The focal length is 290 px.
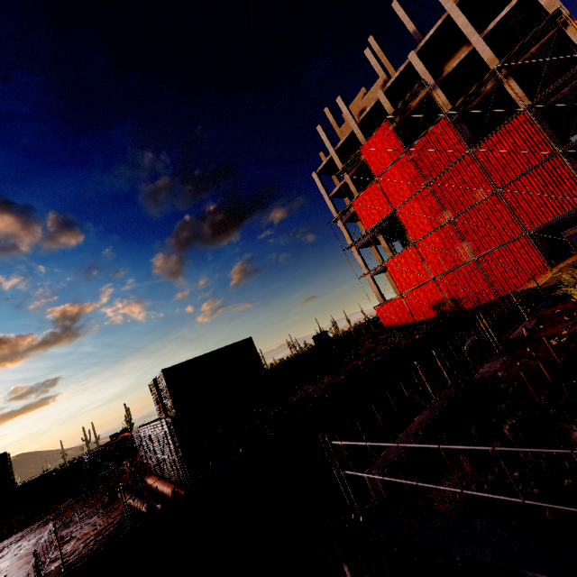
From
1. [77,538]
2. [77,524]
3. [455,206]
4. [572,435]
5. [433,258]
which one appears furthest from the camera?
[433,258]

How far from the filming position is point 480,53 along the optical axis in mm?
23641

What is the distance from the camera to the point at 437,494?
15.2 ft

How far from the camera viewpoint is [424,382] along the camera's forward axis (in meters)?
19.6

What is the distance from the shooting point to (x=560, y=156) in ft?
69.2

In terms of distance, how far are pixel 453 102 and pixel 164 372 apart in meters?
35.9

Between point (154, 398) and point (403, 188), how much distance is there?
93.7 ft

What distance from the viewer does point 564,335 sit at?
29.3 ft

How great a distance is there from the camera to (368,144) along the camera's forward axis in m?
30.5

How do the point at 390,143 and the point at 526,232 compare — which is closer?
the point at 526,232

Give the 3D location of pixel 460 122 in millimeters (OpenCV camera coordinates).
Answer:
(15255, -14774, 25625)

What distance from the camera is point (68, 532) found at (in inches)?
503

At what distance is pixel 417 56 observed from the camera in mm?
27312

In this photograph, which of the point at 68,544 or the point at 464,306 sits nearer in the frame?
the point at 68,544

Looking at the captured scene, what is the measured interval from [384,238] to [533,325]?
76.7 feet

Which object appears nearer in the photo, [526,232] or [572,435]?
[572,435]

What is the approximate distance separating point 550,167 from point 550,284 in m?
8.35

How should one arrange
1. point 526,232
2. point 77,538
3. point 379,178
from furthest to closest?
point 379,178, point 526,232, point 77,538

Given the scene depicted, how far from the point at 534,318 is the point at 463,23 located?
26349 mm

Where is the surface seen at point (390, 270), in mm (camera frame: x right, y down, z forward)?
(11184, -2020, 31531)

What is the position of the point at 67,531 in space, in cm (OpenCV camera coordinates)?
(-998, 1096, 1301)

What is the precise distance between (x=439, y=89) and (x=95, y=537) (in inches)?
1477

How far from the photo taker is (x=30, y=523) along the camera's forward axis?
718 inches
